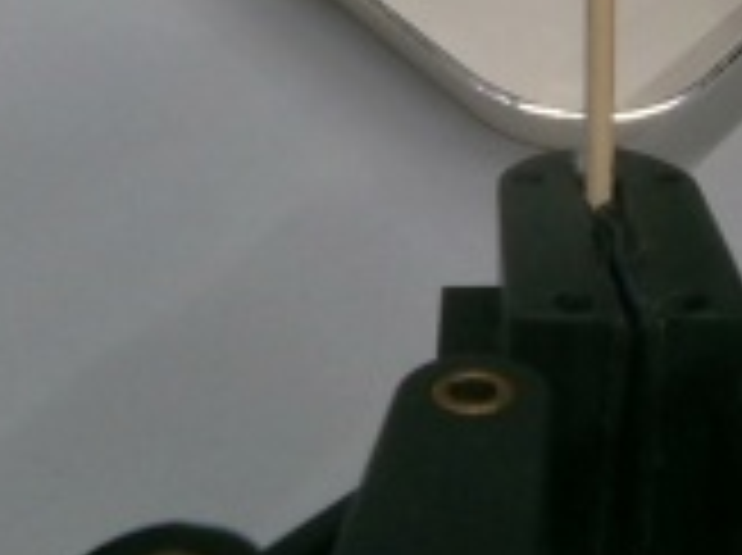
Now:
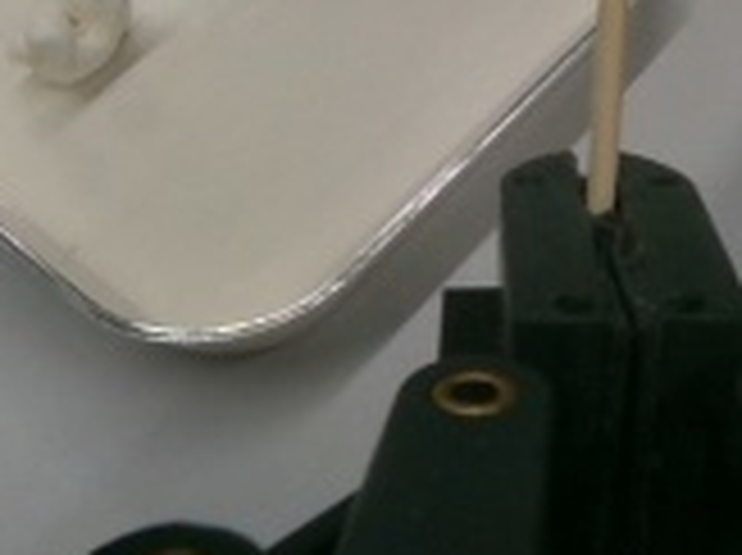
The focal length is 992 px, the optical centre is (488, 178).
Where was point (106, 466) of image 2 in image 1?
[461, 228]
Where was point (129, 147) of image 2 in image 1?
out of view
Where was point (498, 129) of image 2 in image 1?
out of view
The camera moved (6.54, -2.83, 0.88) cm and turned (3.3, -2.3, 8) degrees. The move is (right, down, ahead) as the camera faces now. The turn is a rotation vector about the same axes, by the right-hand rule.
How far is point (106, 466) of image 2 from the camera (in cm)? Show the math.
Same point in image 1: (461, 228)
Lens distortion: small
Corrected for the turn = (461, 228) rotated by (-3.3, 2.3, -8) degrees = (512, 286)
Disparity in x = 512 - 106 = 406 px
Pixels from centre = 512 - 488 = 24 px
Depth = (focal length * move right - pixels from centre * move ahead) / disparity = (992 * 6.54 - 24 * 0.88) / 406 = (6487.68 - 21.12) / 406 = 6466.56 / 406 = 15.9 cm
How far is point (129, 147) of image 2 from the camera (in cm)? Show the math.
Same point in image 1: out of view, so can't triangulate
Depth by eye ≈ 19.7 cm
